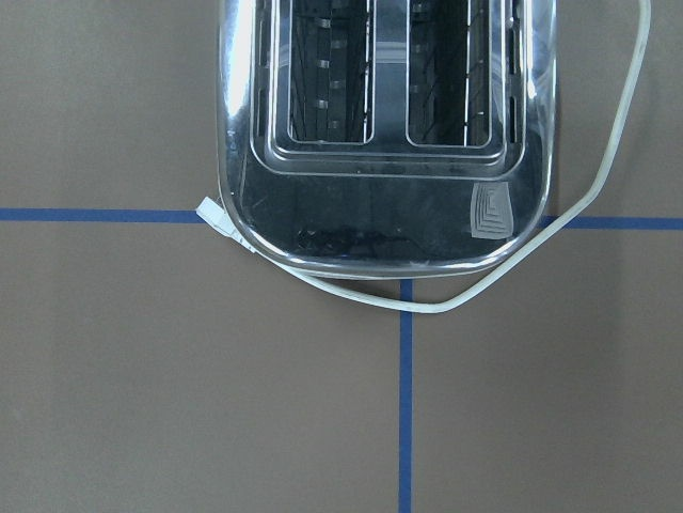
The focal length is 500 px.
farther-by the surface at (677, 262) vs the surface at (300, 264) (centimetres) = 19
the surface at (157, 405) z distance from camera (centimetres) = 40
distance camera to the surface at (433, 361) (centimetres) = 41
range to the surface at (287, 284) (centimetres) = 41
